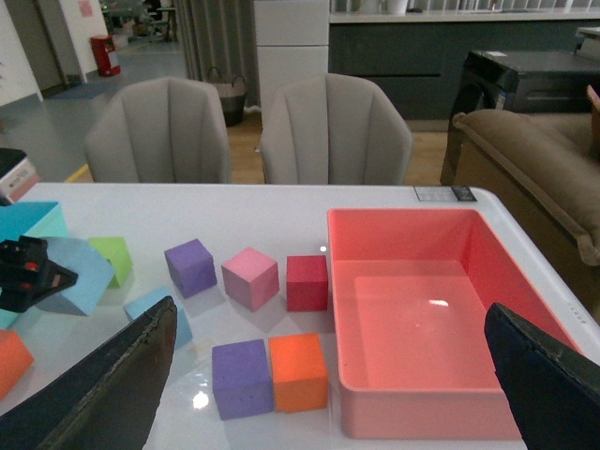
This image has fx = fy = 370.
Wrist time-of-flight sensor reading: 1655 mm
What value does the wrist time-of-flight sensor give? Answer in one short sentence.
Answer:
The wrist time-of-flight sensor reads 1655 mm.
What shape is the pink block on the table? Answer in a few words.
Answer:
A cube.
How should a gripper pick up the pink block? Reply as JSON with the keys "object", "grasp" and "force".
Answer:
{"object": "pink block", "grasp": "pinch two opposite flat sides", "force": "gentle but firm"}
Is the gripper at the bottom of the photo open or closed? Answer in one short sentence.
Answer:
The gripper is open, with its two dark fingers spread apart.
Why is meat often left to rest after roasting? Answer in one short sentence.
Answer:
Resting lets the juices settle back into the meat so it stays moist when cut.
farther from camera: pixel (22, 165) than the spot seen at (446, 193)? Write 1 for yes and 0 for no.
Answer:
0
